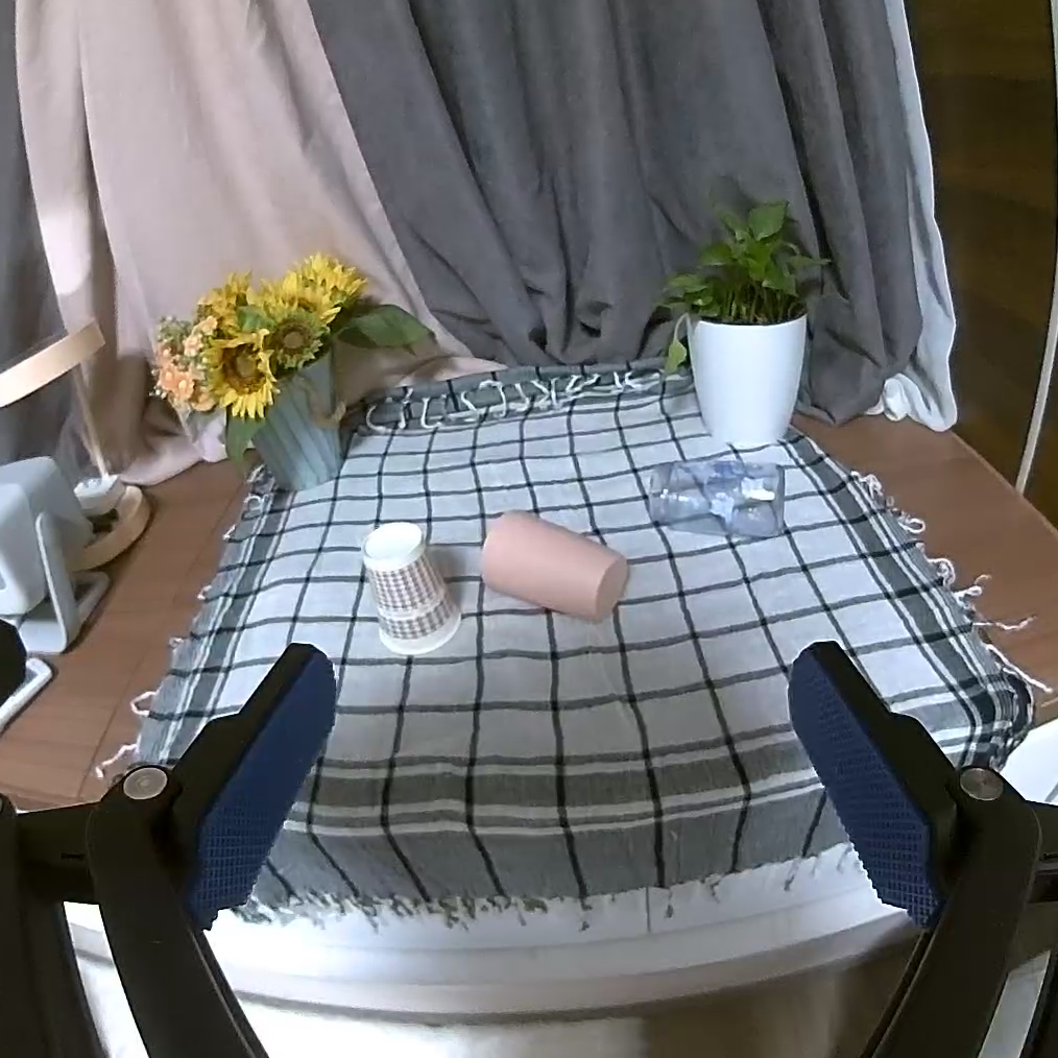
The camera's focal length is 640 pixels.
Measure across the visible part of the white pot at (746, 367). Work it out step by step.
Actual size ≈ 12.1 cm
Opposite edges: (695, 385), (800, 381)
Size in the image = √((800 − 695)² + (385 − 381)²) = 105 px
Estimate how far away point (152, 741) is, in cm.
43.1
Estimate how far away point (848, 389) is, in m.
0.736
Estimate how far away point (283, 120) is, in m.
0.646
